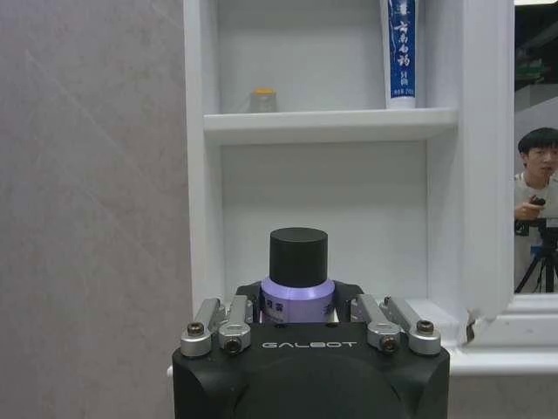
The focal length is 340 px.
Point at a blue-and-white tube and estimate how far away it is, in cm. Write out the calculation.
Pixel: (400, 51)
Edge pixels: (384, 54), (416, 54)
Apparent span = 416 - 384 = 32 px
Physical span ~ 3.6 cm
Depth = focal length * physical span / apparent span = 340 * 3.6 / 32 = 38.2 cm
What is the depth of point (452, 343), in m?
0.345
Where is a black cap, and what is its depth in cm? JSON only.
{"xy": [297, 276], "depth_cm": 19.3}
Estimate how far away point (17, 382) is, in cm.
47.3
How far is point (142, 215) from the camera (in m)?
0.464
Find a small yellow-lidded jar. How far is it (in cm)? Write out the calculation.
Pixel: (263, 99)
Edge pixels: (250, 101), (276, 99)
Apparent span = sqrt((276 - 250)**2 + (101 - 99)**2) = 26 px
Physical span ~ 3.1 cm
Depth = focal length * physical span / apparent span = 340 * 3.1 / 26 = 40.5 cm
